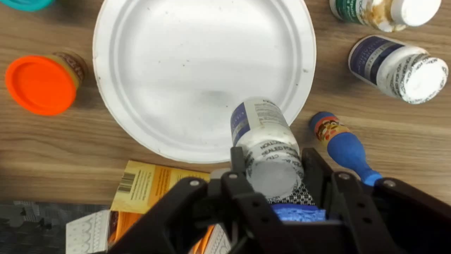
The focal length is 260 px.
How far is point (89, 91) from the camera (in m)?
0.278
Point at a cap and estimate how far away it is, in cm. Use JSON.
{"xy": [38, 79], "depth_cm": 21.6}
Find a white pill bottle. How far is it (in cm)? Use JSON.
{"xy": [262, 134], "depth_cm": 17.1}
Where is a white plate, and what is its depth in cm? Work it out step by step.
Position in the image: (193, 55)
Edge pixels: (97, 81), (312, 81)
Apparent size = 312 - 97 = 215 px
Physical size ≈ 21.8 cm
Depth = focal length * physical size / apparent size = 260 * 21.8 / 215 = 26.4 cm
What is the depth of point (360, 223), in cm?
8.6
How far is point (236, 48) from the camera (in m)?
0.268
